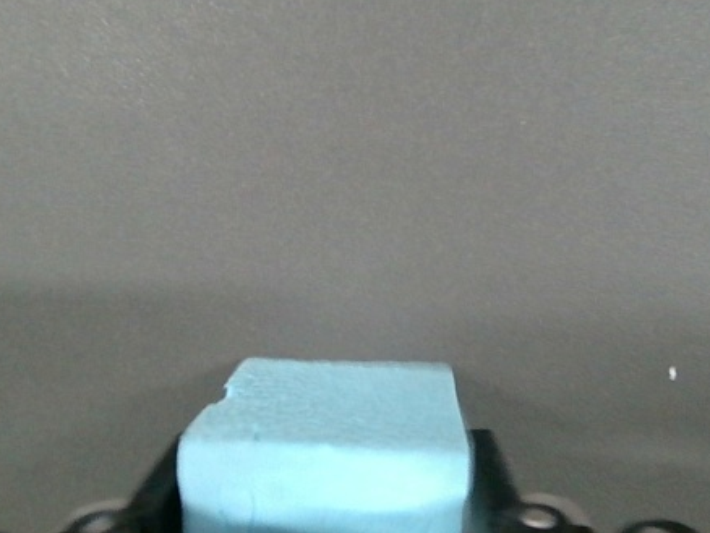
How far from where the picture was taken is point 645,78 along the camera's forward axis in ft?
0.53

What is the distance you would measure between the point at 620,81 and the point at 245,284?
0.380 ft

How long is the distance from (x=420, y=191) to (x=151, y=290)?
0.267 feet

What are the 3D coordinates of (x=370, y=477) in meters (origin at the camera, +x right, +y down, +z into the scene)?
(0.003, 0.042, 0.127)

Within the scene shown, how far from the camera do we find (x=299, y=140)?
0.564 feet

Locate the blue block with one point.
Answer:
(321, 499)

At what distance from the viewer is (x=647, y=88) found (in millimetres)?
162

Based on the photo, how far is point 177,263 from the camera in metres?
0.18

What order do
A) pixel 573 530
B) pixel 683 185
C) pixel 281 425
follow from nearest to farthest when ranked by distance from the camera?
pixel 573 530, pixel 281 425, pixel 683 185

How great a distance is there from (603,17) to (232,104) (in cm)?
10.2

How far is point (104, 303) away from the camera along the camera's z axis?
0.600 feet

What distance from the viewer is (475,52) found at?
0.17m

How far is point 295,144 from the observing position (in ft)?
0.56

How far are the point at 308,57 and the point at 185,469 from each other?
0.353 feet

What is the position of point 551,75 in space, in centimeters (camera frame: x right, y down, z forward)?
(5.3, -5.1, 16.4)

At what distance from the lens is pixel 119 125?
0.577 ft

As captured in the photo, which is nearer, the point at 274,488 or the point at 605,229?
the point at 274,488
